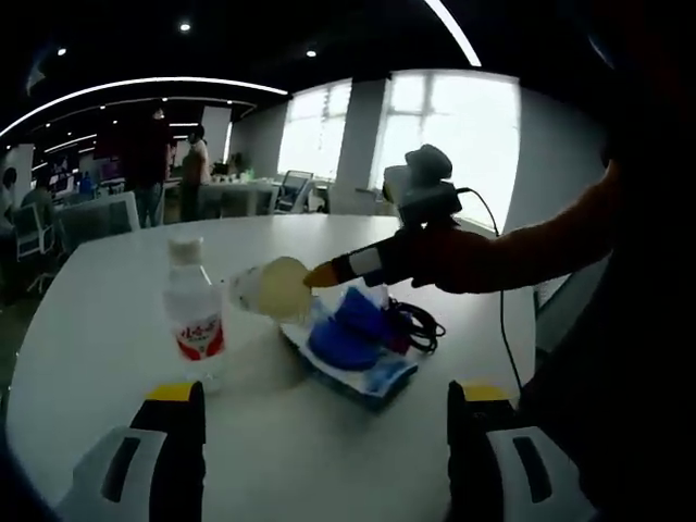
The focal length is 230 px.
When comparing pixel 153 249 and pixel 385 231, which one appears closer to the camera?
pixel 153 249

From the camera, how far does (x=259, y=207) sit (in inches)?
45.32

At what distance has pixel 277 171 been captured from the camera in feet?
14.29

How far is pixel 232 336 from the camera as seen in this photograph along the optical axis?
1.019 ft

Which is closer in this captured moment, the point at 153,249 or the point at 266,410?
the point at 266,410

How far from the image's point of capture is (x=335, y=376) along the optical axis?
0.27m

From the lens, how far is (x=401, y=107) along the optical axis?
2.35m

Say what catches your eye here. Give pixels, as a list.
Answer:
- capped water bottle [194,313]

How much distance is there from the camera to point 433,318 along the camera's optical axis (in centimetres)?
40.9

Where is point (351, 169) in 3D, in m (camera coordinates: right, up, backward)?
(0.184, 1.555, -3.127)

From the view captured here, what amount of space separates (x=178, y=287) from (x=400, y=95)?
11.022 feet

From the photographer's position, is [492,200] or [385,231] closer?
[385,231]

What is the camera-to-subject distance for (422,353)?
331mm

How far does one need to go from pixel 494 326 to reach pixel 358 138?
3244 millimetres

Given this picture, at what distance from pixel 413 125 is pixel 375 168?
815 millimetres

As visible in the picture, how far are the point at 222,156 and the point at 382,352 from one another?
235.56 inches

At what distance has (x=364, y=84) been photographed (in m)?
2.54

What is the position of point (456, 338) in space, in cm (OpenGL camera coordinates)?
(21.3, -11.5, -37.1)
